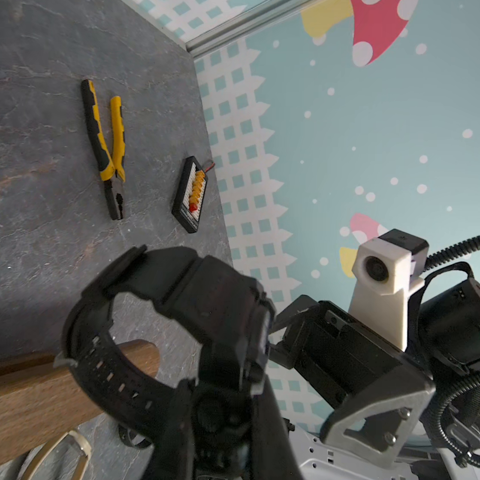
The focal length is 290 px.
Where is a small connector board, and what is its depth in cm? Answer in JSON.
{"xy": [191, 193], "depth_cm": 57.6}
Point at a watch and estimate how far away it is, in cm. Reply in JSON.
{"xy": [184, 303], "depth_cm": 9.2}
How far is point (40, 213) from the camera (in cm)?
31.0
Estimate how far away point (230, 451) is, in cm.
6.6
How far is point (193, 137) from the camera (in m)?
0.657
